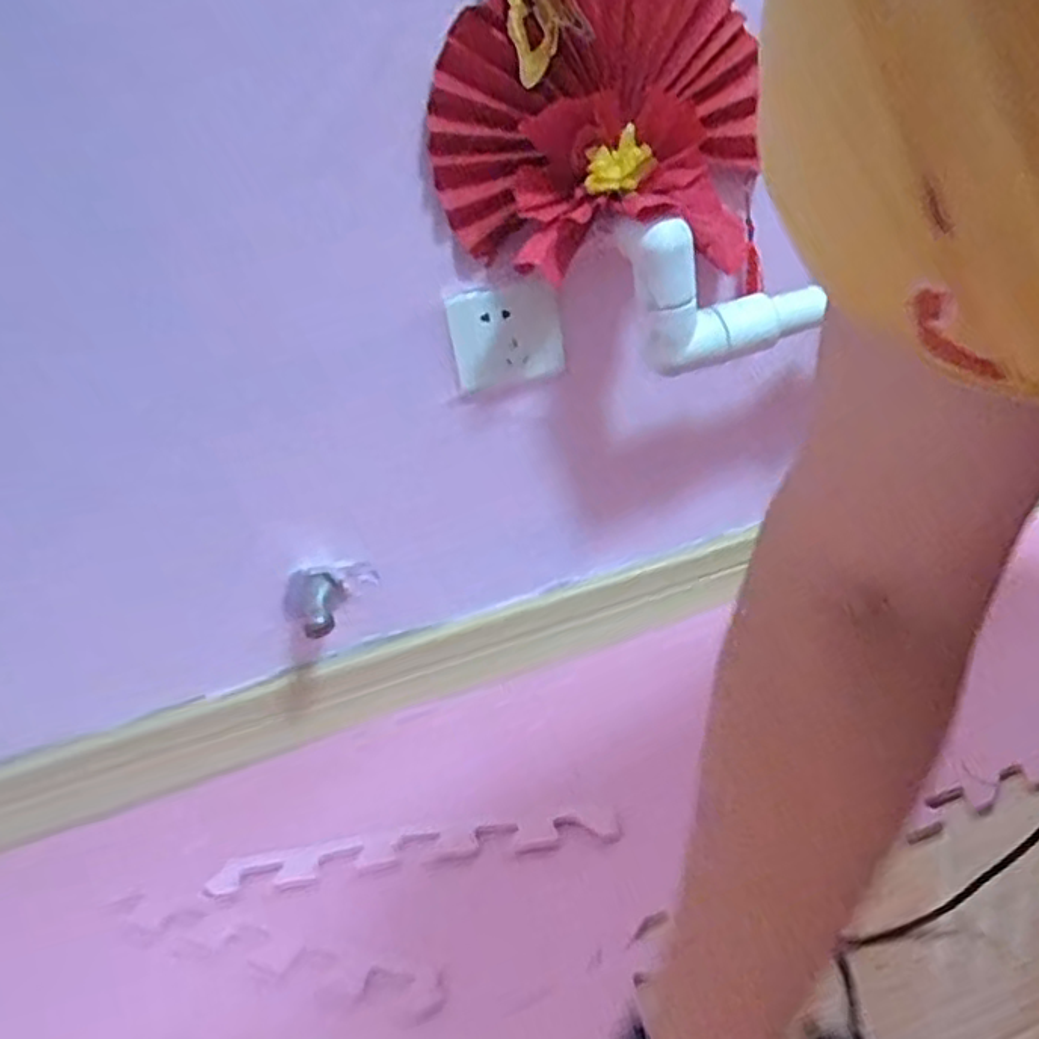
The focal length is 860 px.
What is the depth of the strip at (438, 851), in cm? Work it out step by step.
Edges: (206, 880), (618, 817)
Actual span ~ 29.9 cm
Span in pixels = sqrt((618 - 206)**2 + (880 - 817)**2) = 417 px
Depth = focal length * actual span / span in pixels = 860 * 29.9 / 417 = 61.7 cm
